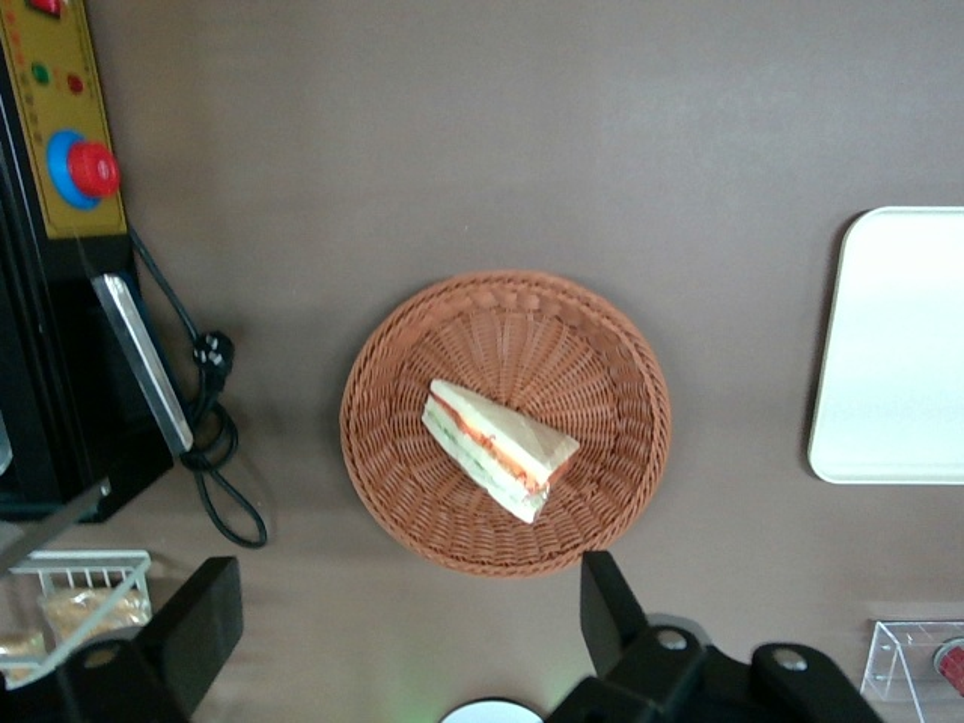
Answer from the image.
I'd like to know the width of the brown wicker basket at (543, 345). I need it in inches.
~11.4 inches.
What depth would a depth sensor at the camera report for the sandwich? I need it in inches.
~18.3 inches.
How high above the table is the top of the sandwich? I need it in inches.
~5.0 inches.
